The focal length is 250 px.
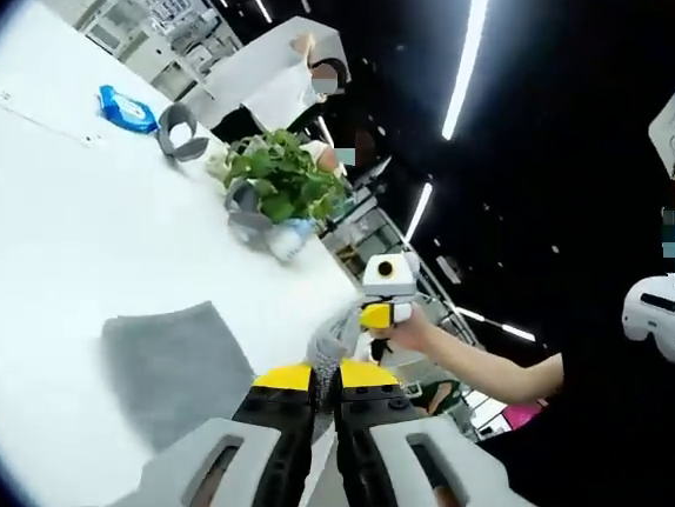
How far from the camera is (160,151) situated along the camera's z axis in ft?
1.42

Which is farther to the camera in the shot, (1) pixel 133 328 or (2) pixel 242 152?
(2) pixel 242 152

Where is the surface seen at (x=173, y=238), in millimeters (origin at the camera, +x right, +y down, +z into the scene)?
(-258, -23, 331)

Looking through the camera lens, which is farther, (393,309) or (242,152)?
(242,152)

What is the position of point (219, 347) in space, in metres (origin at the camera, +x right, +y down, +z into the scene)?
(-0.150, 0.121, 0.276)

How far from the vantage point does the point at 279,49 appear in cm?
246.0

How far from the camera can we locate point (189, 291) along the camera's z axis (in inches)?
11.67

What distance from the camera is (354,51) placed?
278.2 cm

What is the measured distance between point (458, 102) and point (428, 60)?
78.9 cm

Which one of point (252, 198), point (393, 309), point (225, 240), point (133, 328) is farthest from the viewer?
point (252, 198)

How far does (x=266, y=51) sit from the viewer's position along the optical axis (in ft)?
8.22

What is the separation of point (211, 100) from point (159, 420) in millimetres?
3445

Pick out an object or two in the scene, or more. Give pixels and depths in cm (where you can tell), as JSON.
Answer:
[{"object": "potted plant", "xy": [279, 185], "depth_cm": 64.2}, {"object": "white table", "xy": [49, 232]}, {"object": "white headset", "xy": [667, 314]}, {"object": "grey towel", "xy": [179, 361], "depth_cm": 20.3}, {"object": "blue wipes pack", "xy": [122, 108]}]

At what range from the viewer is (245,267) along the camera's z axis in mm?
506

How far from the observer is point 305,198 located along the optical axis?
665 mm

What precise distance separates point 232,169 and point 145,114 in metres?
0.30

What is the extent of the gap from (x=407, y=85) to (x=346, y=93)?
1646 millimetres

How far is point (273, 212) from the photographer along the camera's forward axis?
24.71 inches
